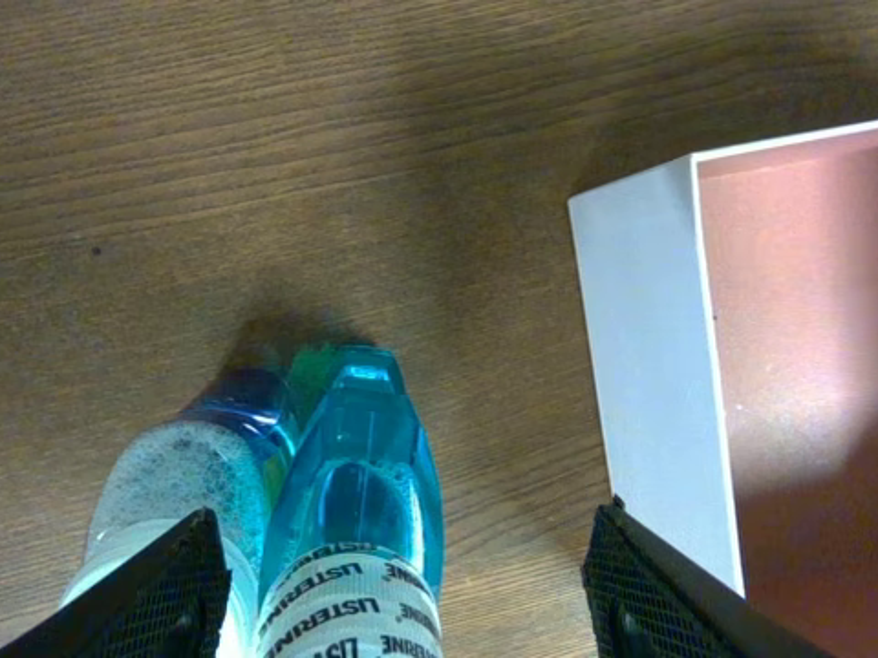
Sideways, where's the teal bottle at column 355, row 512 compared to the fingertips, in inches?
Left by 0.4 in.
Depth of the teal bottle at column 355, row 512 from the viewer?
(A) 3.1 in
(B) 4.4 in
B
